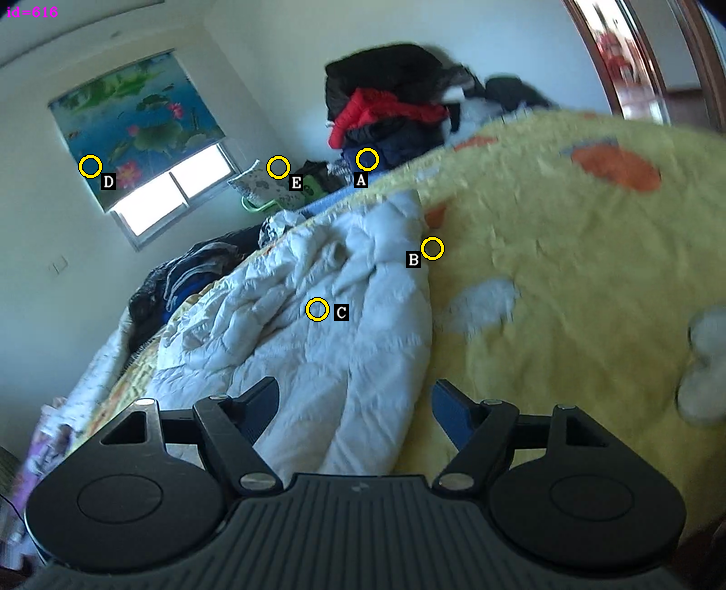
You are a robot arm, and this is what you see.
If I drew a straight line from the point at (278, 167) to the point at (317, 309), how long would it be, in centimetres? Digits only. 290
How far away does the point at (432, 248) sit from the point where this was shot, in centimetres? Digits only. 39
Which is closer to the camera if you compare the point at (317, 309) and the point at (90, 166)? point at (317, 309)
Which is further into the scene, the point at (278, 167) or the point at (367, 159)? point at (278, 167)
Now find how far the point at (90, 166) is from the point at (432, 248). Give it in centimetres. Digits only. 258
